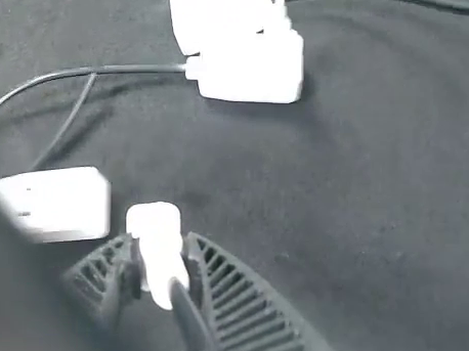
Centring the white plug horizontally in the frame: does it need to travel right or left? right
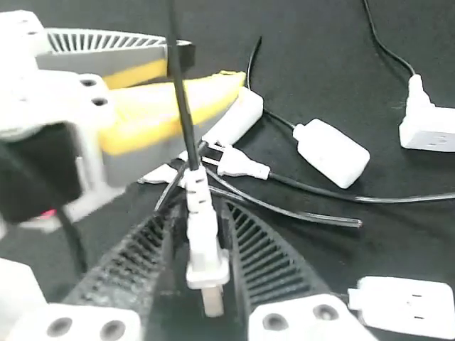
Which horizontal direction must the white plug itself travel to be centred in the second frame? left
